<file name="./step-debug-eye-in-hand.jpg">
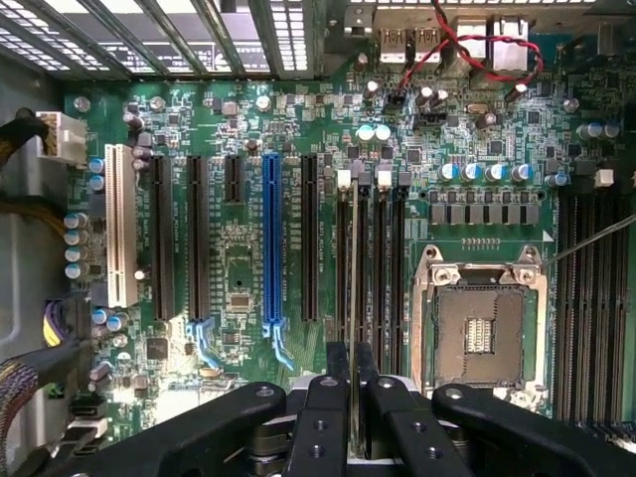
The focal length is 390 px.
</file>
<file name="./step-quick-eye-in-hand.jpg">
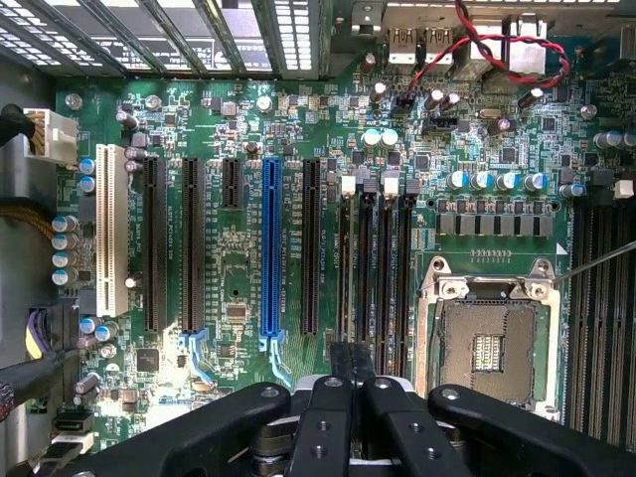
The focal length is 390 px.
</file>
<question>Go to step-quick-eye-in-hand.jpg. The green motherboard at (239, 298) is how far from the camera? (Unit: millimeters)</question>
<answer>207</answer>
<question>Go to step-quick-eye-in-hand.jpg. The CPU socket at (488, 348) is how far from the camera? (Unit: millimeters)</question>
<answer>207</answer>
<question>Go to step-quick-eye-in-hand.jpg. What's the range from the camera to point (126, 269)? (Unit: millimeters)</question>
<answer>202</answer>
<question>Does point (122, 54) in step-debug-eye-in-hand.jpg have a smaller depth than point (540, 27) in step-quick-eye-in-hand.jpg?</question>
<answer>No</answer>
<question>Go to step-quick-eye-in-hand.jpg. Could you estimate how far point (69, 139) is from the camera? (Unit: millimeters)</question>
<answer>191</answer>
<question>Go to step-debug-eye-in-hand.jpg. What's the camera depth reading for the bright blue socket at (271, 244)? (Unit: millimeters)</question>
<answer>208</answer>
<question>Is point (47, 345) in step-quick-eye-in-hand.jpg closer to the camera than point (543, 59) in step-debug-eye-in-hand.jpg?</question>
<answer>Yes</answer>
